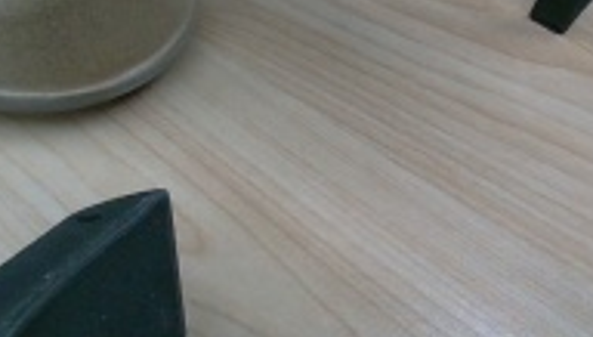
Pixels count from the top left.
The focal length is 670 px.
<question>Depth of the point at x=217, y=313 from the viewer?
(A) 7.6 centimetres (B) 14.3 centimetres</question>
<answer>B</answer>
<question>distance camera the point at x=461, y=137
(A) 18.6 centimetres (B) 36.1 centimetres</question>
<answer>A</answer>
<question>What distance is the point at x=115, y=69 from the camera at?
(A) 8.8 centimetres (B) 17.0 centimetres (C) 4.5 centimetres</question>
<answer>B</answer>
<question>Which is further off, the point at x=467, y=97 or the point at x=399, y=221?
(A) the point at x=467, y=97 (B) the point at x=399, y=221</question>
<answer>A</answer>
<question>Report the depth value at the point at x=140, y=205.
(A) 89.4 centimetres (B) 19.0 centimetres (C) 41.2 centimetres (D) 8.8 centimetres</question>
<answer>D</answer>
